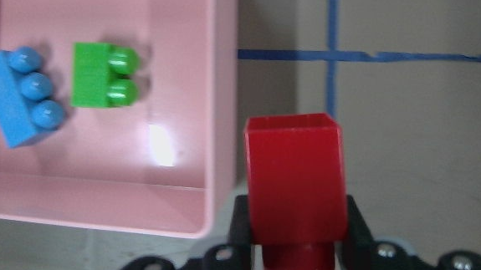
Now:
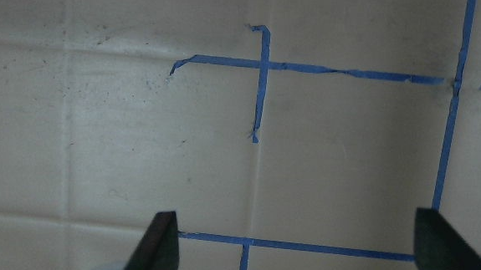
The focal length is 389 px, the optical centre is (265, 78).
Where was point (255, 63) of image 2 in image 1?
out of view
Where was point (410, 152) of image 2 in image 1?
out of view
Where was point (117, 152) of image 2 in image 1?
out of view
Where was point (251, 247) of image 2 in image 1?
out of view
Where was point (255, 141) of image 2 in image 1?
out of view
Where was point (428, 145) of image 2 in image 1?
out of view
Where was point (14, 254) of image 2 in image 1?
out of view
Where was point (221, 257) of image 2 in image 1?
out of view
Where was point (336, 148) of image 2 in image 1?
out of view
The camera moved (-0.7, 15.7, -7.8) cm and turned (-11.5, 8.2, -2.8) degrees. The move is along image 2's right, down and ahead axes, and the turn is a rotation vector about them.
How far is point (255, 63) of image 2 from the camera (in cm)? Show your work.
Match in image 1: out of view, so can't triangulate
Depth by eye ≈ 48.3 cm
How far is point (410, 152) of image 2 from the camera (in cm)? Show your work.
Match in image 1: out of view, so can't triangulate
Depth by eye ≈ 49.4 cm
